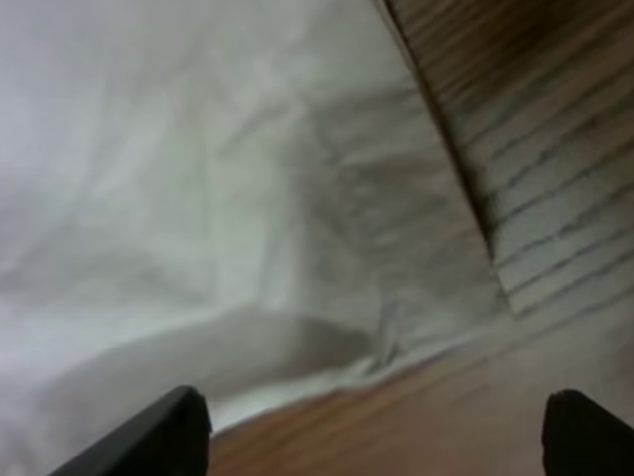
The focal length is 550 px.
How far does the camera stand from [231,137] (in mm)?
152

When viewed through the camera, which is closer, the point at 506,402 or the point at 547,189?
the point at 547,189

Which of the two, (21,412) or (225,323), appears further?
(21,412)

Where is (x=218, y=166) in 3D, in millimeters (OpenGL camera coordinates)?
(-27, 20, -157)

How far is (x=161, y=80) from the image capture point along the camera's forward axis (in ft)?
0.485

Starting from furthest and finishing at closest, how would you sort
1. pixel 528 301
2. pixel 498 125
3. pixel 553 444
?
pixel 528 301 → pixel 498 125 → pixel 553 444

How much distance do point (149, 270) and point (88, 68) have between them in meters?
0.063

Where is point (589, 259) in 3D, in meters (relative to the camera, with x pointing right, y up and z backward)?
(0.077, -0.006, -0.147)

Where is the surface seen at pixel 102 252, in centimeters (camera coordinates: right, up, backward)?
(-6.7, -0.4, -18.1)

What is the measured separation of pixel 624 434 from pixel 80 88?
0.496ft

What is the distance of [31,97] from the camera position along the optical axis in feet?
0.526

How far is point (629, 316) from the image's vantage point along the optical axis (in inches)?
6.07

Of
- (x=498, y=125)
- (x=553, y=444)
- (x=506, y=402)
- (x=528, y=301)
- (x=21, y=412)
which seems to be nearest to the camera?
(x=553, y=444)

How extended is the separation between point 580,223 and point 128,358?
0.148 m

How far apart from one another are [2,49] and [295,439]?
0.530ft

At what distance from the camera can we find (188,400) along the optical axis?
9.0 cm

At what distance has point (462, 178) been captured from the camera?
5.68 inches

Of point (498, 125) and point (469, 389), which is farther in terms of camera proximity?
point (469, 389)

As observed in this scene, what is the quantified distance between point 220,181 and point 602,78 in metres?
0.104

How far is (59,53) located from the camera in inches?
5.94

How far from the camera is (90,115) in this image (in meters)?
0.159

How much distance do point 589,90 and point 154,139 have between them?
11.6cm

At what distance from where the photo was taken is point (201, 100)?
0.148m
